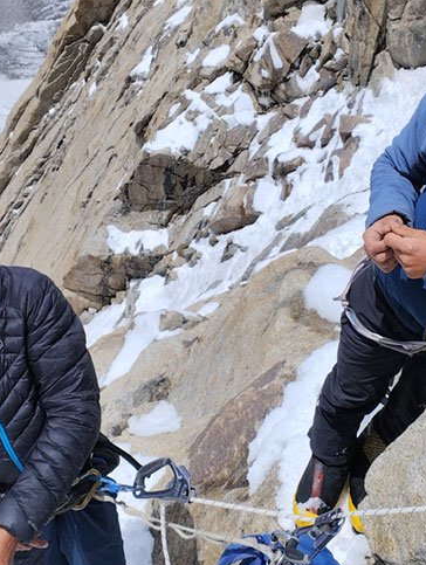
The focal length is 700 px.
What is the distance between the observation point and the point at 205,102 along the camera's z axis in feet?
31.0

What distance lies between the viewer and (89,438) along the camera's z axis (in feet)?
7.99

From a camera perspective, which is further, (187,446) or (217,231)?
(217,231)

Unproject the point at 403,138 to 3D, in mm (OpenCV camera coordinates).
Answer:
(644, -487, 2313)

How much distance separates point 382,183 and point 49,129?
51.0 feet

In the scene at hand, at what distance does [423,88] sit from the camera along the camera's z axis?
6598 mm

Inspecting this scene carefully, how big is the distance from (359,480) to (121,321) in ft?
20.9

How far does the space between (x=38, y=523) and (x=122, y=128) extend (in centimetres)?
966

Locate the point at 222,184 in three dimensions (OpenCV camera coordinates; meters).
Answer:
(0.13, -1.27, 8.99)

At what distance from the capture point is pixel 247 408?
3812 mm

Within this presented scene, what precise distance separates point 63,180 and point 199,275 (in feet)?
18.9

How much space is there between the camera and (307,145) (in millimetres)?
7771

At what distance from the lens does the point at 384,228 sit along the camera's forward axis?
2.05 m

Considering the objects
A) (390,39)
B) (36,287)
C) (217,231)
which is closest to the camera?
(36,287)

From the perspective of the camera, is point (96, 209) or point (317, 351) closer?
point (317, 351)

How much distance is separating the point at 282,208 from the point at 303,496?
5010 mm

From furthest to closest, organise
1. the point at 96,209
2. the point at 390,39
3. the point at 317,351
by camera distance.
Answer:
the point at 96,209 > the point at 390,39 > the point at 317,351

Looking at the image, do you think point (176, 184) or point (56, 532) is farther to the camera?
point (176, 184)

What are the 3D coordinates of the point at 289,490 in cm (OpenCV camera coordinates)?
(35, 93, 318)

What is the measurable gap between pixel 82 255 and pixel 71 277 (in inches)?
17.9

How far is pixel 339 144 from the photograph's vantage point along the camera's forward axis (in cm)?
727

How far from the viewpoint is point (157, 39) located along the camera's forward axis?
12.1m

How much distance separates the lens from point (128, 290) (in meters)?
9.64
